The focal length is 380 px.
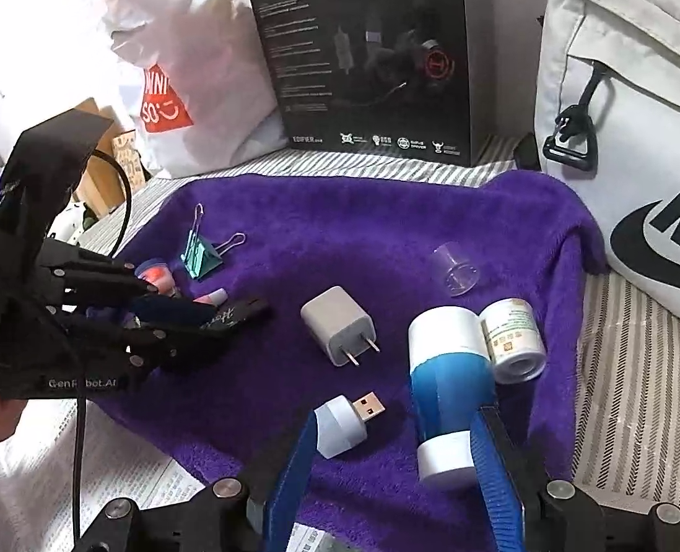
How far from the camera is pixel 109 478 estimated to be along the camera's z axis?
18.0 centimetres

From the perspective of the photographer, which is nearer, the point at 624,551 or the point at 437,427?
the point at 624,551

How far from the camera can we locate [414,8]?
243mm

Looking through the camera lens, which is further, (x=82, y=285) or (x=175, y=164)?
(x=175, y=164)

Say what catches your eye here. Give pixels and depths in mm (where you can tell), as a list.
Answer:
- blue-and-white bottle (449, 393): 135 mm
- small white bottle (514, 340): 151 mm
- USB light (344, 418): 152 mm
- white charger (337, 331): 182 mm
- clear cap (455, 269)
- white plastic bag (183, 59): 308 mm

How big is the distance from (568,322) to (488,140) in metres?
0.264

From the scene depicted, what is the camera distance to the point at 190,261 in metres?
0.293

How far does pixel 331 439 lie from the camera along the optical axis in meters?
0.151

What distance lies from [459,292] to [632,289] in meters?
0.117

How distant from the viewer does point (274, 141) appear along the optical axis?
1.391 feet

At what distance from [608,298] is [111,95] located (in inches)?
39.08

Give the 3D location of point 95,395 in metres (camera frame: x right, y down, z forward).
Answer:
(-0.111, 0.048, 0.137)

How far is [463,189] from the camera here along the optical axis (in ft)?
0.770

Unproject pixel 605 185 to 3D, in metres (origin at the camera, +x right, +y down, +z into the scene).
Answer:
(0.146, -0.056, 0.173)

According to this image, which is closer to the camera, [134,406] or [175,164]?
[134,406]

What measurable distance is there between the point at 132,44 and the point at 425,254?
0.343 metres

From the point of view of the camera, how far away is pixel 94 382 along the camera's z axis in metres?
0.138

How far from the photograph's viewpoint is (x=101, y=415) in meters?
0.217
